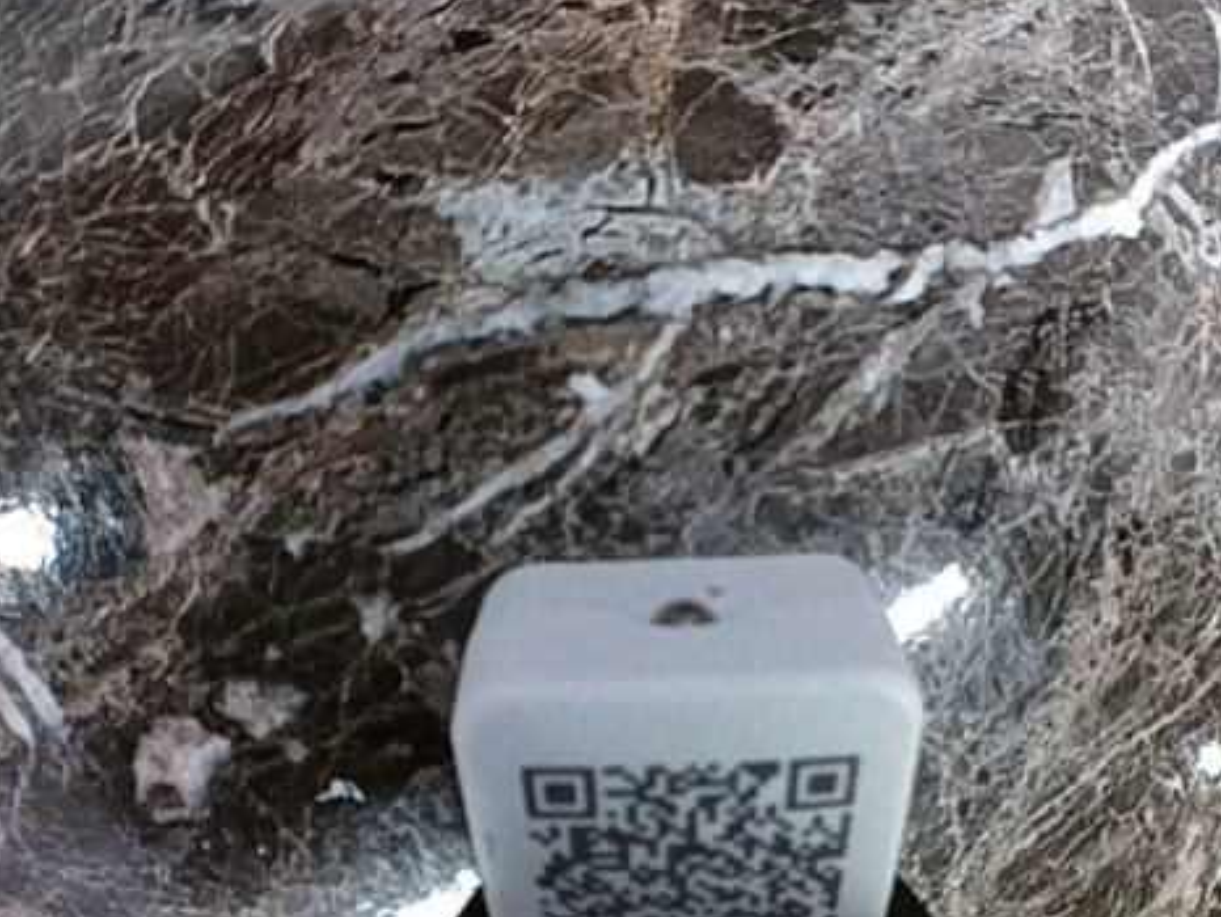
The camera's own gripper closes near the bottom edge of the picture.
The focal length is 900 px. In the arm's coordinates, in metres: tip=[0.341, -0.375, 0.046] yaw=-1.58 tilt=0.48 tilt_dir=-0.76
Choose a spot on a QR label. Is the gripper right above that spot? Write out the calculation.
QR label: pixel (682, 873)
Where the gripper would land: (691, 909)
Offset right in the picture ~ -0.008 m
Offset up in the picture ~ 0.020 m
Picture right, in the arm's axes = (cos(yaw), sin(yaw)) = (cos(-1.58), sin(-1.58)) = (-0.009, -1.000)
Picture up, in the arm's axes = (-sin(yaw), cos(yaw)) = (1.000, -0.009)
Move = offset right * picture right + offset up * picture up = -0.008 * (-0.009, -1.000) + 0.020 * (1.000, -0.009) = (0.020, 0.008) m
Goal = tip + move = (0.341, -0.375) + (0.020, 0.008) = (0.361, -0.367) m
Length of the move = sqrt(0.020**2 + 0.008**2) = 0.022 m
Lined up (within 0.02 m)? 0.022 >= 0.02, so no
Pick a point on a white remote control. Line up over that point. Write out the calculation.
White remote control: pixel (687, 732)
Where the gripper would land: (691, 909)
Offset right in the picture ~ -0.008 m
Offset up in the picture ~ 0.035 m
Picture right, in the arm's axes = (cos(yaw), sin(yaw)) = (cos(-1.58), sin(-1.58)) = (-0.009, -1.000)
Picture up, in the arm's axes = (-sin(yaw), cos(yaw)) = (1.000, -0.009)
Move = offset right * picture right + offset up * picture up = -0.008 * (-0.009, -1.000) + 0.035 * (1.000, -0.009) = (0.035, 0.008) m
Goal = tip + move = (0.341, -0.375) + (0.035, 0.008) = (0.376, -0.367) m
Length of the move = sqrt(0.035**2 + 0.008**2) = 0.036 m
Lined up before the move (within 0.02 m)? 0.036 >= 0.02, so no
